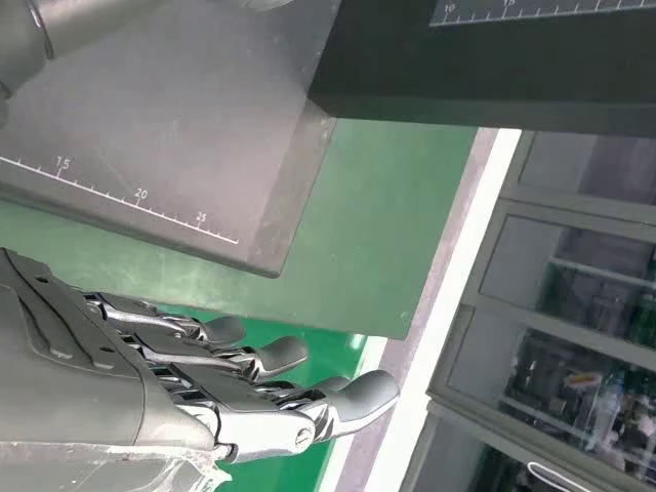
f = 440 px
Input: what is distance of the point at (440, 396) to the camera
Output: 2784 mm
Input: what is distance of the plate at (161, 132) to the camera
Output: 285 mm
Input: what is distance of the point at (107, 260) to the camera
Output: 316 mm
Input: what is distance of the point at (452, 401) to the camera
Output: 2757 mm
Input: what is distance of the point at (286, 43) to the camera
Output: 347 mm
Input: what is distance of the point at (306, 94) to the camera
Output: 377 mm
